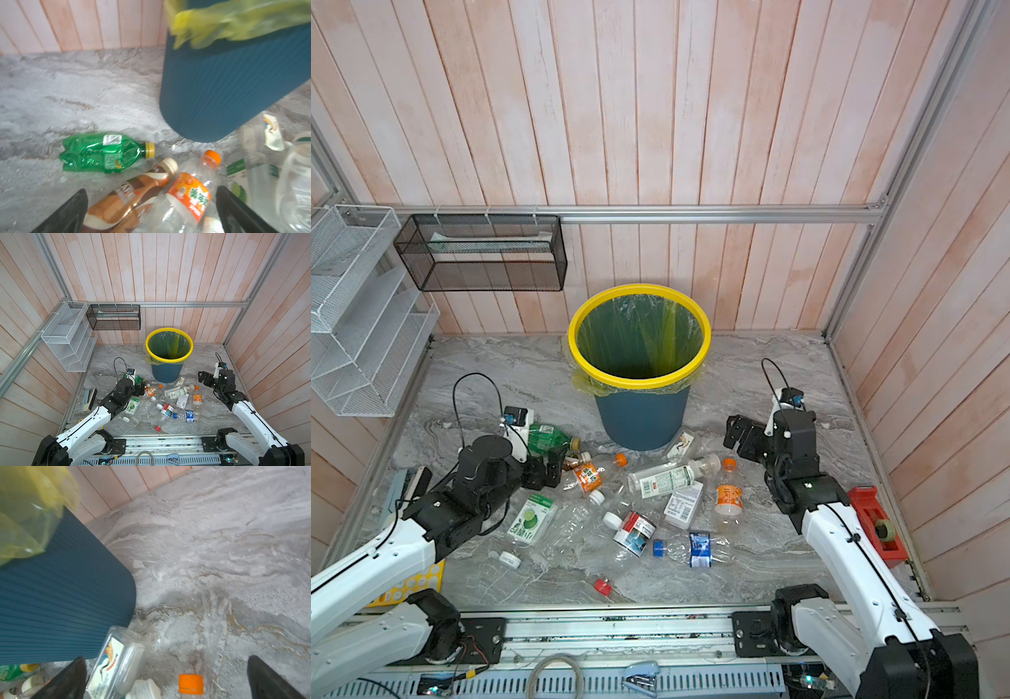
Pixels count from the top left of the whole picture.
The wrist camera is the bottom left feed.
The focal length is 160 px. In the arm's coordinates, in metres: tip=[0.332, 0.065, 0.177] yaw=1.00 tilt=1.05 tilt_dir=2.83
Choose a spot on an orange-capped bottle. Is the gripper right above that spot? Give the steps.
Orange-capped bottle: at (190, 683)
Going straight down, the gripper lands at: (213, 669)
Offset right in the picture ≈ -0.022 m
Offset up in the picture ≈ -0.014 m
Picture right, in the arm's axes = (cos(yaw), sin(yaw)) = (cos(1.00), sin(1.00)) = (0.540, 0.841)
Picture up, in the arm's axes = (-sin(yaw), cos(yaw)) = (-0.841, 0.540)
Move = offset right × picture right + offset up × picture up = -0.022 × (0.540, 0.841) + (-0.014) × (-0.841, 0.540) = (0.000, -0.026) m
Goal = tip + move = (0.332, 0.065) + (0.000, -0.026) = (0.332, 0.039) m
Length of the move = √(0.000² + (-0.026)²) = 0.026 m
Lined up (within 0.02 m)? 0.026 ≥ 0.02, so no
